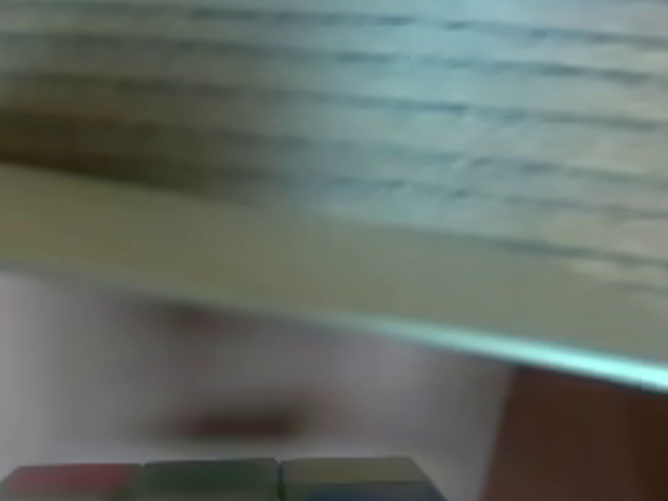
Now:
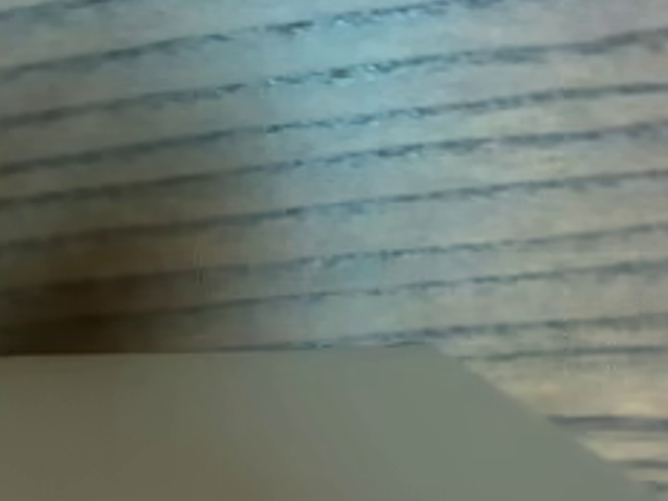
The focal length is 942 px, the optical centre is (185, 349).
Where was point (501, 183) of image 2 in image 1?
[654, 121]
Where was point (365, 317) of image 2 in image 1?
[497, 221]
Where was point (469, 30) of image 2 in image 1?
out of view
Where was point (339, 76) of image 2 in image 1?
out of view
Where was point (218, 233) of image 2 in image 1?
[380, 113]
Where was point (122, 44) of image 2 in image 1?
out of view
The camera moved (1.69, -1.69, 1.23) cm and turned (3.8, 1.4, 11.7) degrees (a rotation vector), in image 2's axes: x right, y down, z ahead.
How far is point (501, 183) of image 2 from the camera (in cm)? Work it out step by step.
In image 1: (654, 121)
Lens distortion: small
With the camera's turn undone = (654, 121) rotated by (-3.8, -1.4, -11.7) degrees = (570, 103)
Parallax in y = 103 - 183 = -80 px
Pixels from centre = 103 - 349 = -246 px
Depth = (focal length · move down - pixels from centre · move ahead) / parallax = (942 · (-1.69) - (-246) · 1.23) / (-80) = (-1591.98 - (-302.58)) / (-80) = -1289.4 / (-80) = 16.1 cm
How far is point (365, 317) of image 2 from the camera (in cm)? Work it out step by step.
In image 1: (497, 221)
Lens distortion: small
With the camera's turn undone = (497, 221) rotated by (-3.8, -1.4, -11.7) degrees = (444, 227)
Parallax in y = 227 - 317 = -90 px
Pixels from centre = 227 - 349 = -122 px
Depth = (focal length · move down - pixels from centre · move ahead) / parallax = (942 · (-1.69) - (-122) · 1.23) / (-90) = (-1591.98 - (-150.06)) / (-90) = -1441.92 / (-90) = 16.0 cm
